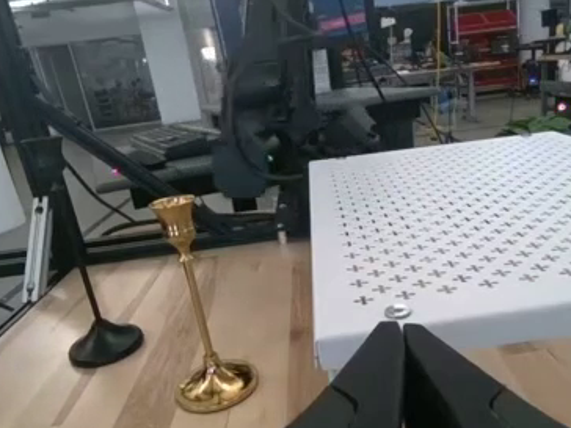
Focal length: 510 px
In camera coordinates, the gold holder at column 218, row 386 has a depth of 41.2 centimetres.
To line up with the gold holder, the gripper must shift left.
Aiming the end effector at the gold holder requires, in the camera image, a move down.
